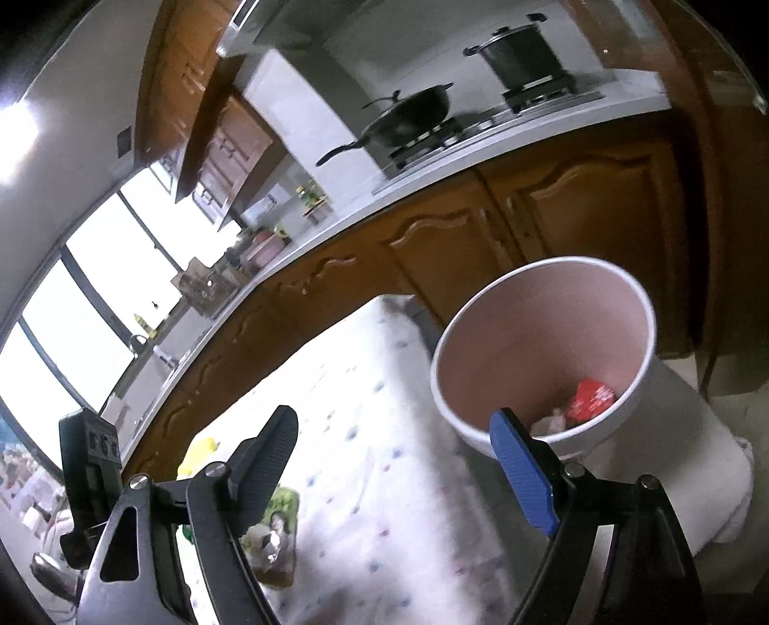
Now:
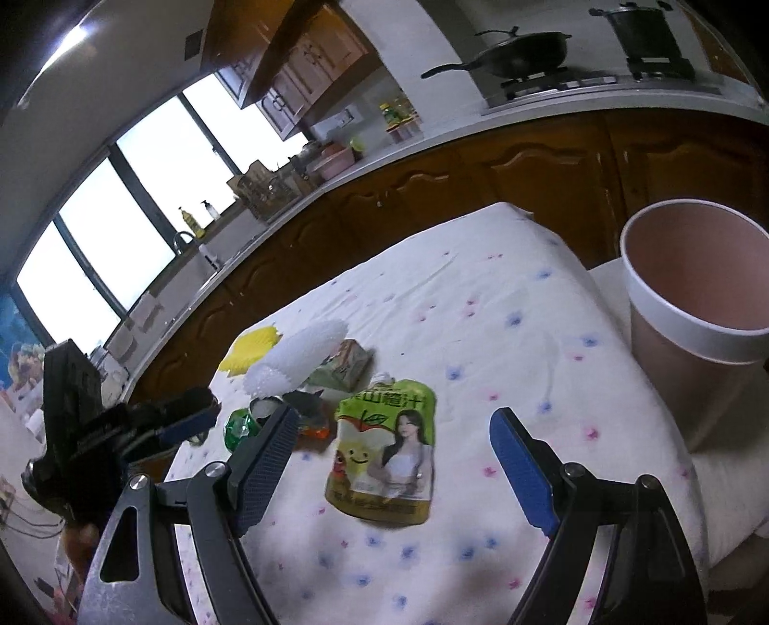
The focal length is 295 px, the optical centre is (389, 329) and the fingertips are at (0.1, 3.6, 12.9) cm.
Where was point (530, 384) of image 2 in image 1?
[351, 491]
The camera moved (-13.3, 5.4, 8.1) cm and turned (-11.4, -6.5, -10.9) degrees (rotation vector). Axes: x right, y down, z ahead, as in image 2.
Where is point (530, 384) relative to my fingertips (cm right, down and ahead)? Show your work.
In image 1: (351, 491)
Lens distortion: too large to triangulate
Estimated depth ≈ 19.6 cm
Right of the camera ≈ 10.3 cm
Down from the camera ≈ 4.0 cm
From the fingertips = (right, down, depth) - fingertips = (10.3, 4.0, 19.6) - (0.1, 3.6, 12.9) = (10.2, 0.4, 6.7) cm
Between the fingers? no
